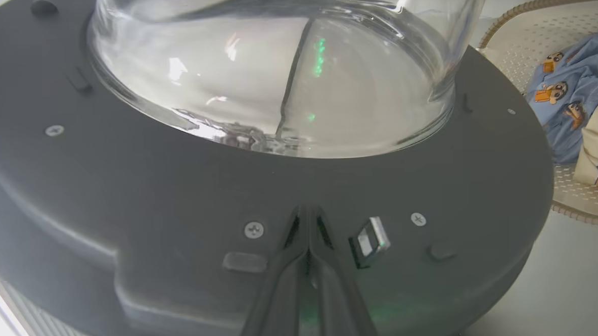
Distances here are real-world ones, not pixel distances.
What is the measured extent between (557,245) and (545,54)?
1.017ft

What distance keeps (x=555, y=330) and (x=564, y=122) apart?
34.2 centimetres

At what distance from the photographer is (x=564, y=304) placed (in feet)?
1.239

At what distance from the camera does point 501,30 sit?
0.352 meters

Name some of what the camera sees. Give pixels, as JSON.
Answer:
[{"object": "latch", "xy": [369, 241]}]

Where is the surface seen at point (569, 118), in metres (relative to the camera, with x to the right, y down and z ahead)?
(0.386, -0.070, 0.338)

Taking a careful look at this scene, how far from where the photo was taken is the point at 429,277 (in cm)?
10.2

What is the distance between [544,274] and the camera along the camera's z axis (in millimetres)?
411

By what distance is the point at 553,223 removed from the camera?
0.399 meters

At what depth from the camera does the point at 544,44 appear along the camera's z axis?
35.7cm

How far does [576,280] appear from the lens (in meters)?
0.364

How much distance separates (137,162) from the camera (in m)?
0.104

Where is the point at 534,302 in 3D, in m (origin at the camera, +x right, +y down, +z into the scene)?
(0.421, 0.241, 0.423)

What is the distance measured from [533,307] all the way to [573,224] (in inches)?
6.69
